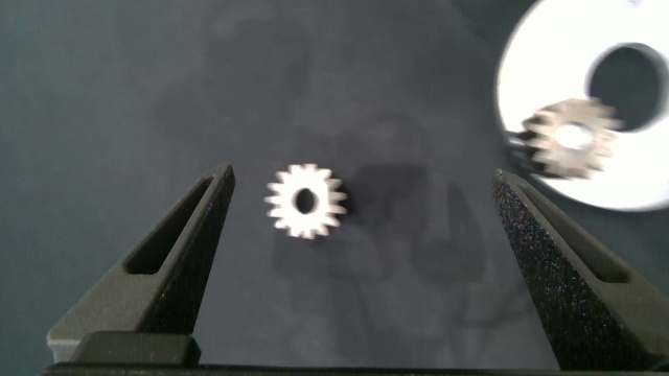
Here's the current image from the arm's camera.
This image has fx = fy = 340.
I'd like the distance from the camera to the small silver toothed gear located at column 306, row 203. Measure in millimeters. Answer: I'd estimate 195 mm.
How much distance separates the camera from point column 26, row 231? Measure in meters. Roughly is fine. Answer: 0.23 m from the camera.
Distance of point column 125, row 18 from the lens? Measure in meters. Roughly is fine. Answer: I'd estimate 0.22 m.
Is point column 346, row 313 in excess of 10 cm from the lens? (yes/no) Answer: yes
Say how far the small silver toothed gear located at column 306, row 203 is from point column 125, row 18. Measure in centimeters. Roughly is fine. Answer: Approximately 17 cm.
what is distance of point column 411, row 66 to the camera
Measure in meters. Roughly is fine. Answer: 0.21 m from the camera.
